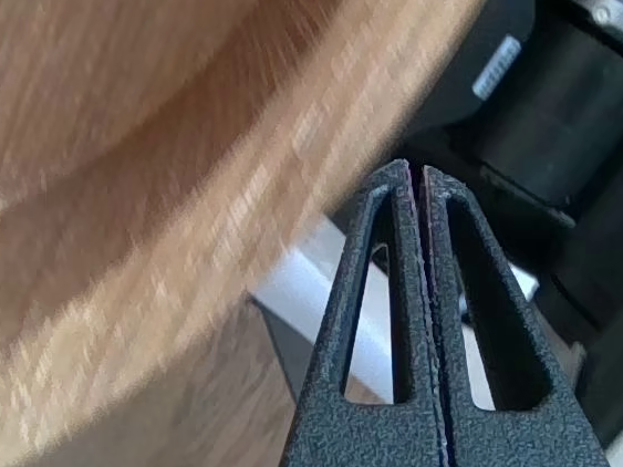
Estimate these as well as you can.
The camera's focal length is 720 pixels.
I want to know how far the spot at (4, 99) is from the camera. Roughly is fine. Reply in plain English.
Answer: 206 millimeters or so.
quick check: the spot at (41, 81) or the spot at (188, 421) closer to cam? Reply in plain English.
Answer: Going with the spot at (41, 81).
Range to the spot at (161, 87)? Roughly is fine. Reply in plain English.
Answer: Estimated at 207 millimeters.
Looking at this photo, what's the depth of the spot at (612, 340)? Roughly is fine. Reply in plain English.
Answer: 216 millimeters or so.
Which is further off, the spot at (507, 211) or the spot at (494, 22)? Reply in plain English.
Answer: The farther one is the spot at (507, 211).
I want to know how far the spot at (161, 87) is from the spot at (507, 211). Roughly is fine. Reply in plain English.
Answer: roughly 387 millimeters
